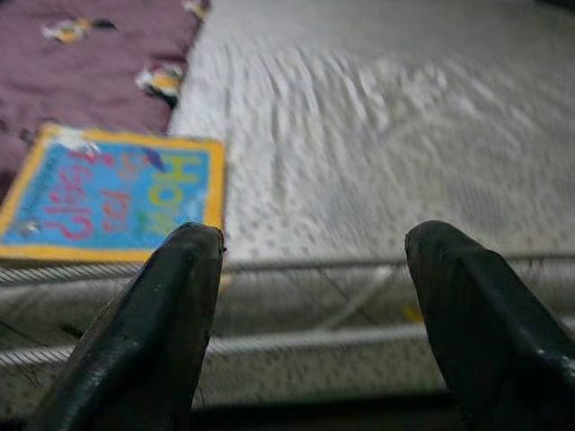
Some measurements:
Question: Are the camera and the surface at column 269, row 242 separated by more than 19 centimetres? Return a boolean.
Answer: true

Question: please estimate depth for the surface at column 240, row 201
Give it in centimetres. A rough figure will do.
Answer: ~39 centimetres

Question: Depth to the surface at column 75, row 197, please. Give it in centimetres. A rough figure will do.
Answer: ~34 centimetres

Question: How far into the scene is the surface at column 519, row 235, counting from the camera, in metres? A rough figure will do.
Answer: ~0.38 metres

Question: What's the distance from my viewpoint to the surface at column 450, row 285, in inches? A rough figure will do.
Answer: ~3 inches

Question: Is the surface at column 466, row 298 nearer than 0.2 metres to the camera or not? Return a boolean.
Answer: true

